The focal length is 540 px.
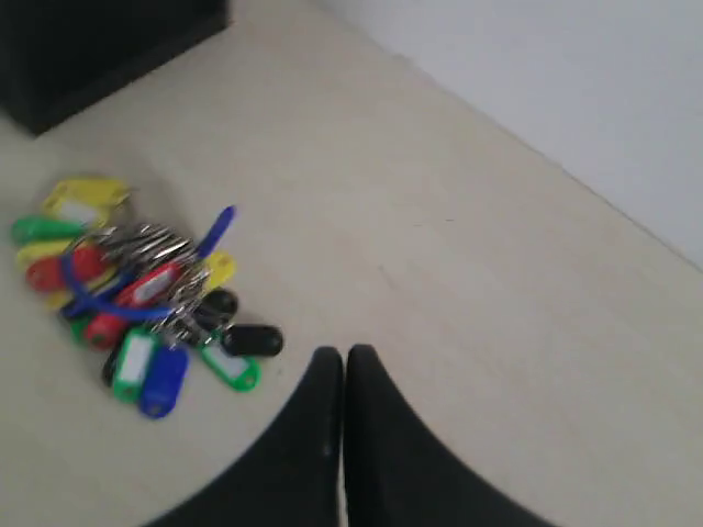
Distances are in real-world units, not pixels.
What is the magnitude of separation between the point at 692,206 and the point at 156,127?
0.491 meters

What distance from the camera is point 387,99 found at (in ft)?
1.824

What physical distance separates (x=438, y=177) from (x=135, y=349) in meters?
0.309

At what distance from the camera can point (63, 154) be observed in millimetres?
417

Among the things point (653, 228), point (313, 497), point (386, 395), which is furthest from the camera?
point (653, 228)

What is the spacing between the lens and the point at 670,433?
44.7cm

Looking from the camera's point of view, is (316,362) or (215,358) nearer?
(316,362)

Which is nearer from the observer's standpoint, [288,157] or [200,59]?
[288,157]

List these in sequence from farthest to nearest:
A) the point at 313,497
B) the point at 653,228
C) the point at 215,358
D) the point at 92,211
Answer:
the point at 653,228 → the point at 92,211 → the point at 215,358 → the point at 313,497

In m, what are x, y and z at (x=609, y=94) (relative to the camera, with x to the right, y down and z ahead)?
(0.231, -0.131, 0.488)

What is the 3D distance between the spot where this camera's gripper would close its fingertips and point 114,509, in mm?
256

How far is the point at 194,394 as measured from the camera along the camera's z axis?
1.146ft

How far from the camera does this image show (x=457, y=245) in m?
0.479

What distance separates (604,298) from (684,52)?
21.4 centimetres

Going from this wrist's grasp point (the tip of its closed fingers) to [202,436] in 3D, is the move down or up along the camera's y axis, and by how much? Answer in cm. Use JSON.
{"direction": "down", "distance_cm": 8.9}

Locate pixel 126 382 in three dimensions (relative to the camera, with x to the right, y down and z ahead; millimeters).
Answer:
(-135, 86, 331)

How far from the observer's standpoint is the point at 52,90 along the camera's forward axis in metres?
0.409

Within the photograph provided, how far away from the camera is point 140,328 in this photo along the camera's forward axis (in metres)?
0.347

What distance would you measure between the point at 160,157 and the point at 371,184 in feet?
0.590

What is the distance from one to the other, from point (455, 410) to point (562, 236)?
21.9cm

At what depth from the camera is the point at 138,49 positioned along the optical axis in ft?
1.544

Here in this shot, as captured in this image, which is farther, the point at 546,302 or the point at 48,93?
the point at 546,302

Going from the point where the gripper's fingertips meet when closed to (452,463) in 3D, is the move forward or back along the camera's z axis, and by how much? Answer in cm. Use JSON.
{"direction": "back", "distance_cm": 4.6}

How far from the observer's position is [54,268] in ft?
1.152

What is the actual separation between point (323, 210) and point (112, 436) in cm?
22.8

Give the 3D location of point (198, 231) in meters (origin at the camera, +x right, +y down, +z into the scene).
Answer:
(-0.115, -0.008, 0.412)

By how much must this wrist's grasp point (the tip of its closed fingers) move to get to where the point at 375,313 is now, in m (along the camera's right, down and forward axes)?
(0.020, 0.024, 0.299)
